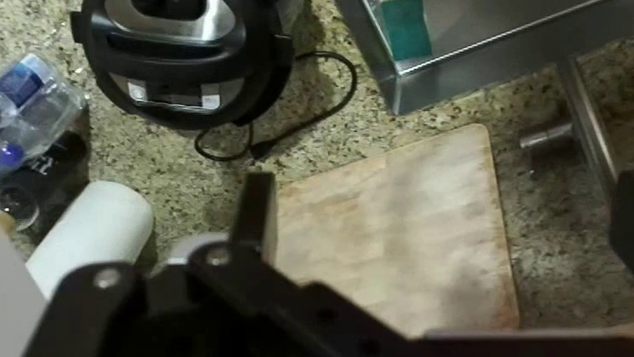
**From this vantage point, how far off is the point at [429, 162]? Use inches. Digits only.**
37.9

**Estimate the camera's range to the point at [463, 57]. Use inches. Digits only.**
41.2

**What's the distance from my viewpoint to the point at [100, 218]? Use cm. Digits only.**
110.1

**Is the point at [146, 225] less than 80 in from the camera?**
yes

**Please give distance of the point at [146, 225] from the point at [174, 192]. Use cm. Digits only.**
8.5

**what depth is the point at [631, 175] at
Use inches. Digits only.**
5.8

